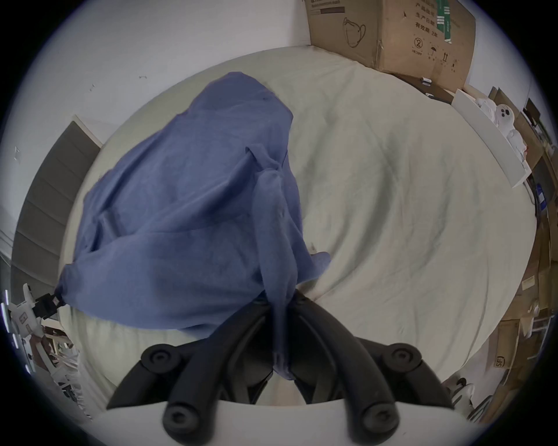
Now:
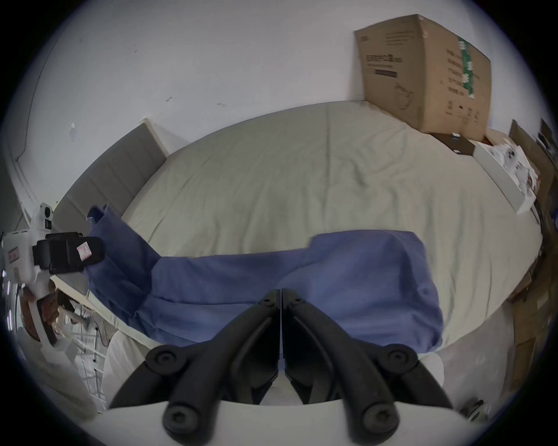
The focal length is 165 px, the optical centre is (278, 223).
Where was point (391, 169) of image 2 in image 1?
[318, 109]
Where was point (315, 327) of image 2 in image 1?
on the gripper
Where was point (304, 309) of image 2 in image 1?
on the gripper
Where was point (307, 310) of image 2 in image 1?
on the gripper
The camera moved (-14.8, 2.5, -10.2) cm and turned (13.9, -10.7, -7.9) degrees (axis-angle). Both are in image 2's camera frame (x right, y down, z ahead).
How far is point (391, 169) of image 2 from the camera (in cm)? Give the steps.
Same point in image 1: (318, 109)
Lens distortion: too large to triangulate
Estimated depth: about 31.3 cm
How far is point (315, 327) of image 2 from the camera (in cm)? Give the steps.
Same point in image 1: it moves with the camera, so can't triangulate
Estimated depth: about 6.3 cm
